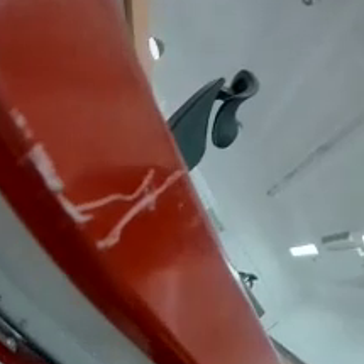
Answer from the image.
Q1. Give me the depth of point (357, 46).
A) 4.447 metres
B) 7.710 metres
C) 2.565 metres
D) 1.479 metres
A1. C) 2.565 metres

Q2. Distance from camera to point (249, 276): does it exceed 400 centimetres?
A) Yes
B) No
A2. B) No

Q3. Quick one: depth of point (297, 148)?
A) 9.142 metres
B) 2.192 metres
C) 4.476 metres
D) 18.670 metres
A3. C) 4.476 metres

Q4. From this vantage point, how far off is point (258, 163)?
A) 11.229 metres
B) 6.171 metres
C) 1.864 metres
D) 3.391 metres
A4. B) 6.171 metres

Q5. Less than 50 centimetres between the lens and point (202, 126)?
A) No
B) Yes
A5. A) No

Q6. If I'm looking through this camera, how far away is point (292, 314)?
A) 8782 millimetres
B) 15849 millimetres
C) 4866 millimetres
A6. C) 4866 millimetres

